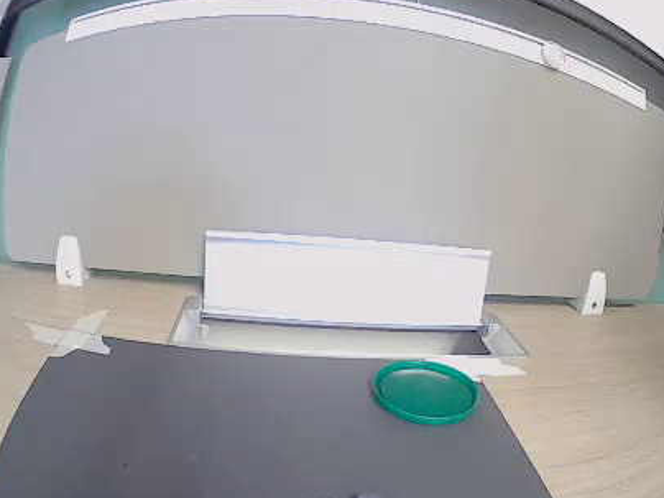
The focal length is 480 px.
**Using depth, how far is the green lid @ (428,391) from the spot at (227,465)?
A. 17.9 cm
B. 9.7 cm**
A

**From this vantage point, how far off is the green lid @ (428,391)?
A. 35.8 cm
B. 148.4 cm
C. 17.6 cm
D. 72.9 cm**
A

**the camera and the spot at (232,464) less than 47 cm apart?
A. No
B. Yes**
B

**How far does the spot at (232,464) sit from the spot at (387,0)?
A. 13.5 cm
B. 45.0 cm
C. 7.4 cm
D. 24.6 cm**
B

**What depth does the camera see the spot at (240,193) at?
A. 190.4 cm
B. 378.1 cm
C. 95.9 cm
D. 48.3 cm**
D

